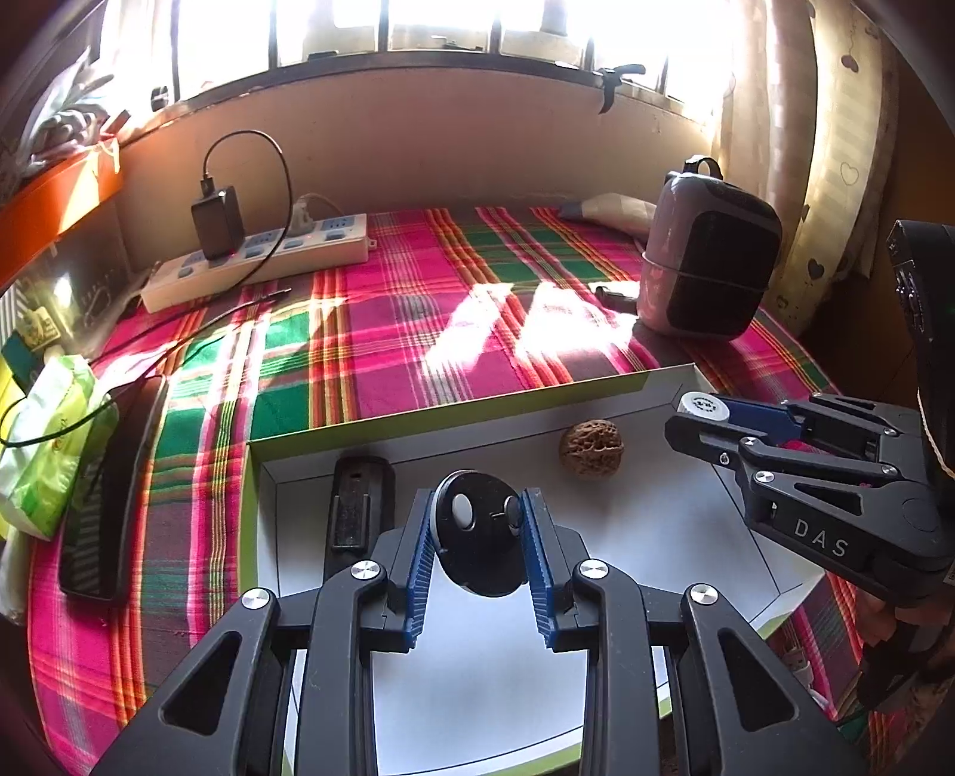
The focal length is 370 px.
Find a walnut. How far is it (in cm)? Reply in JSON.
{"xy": [591, 448], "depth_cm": 16.1}
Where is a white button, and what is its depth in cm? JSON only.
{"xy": [462, 513], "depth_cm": 10.4}
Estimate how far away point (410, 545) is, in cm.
8.8
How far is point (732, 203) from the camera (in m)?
0.177
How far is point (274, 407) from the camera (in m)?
0.194
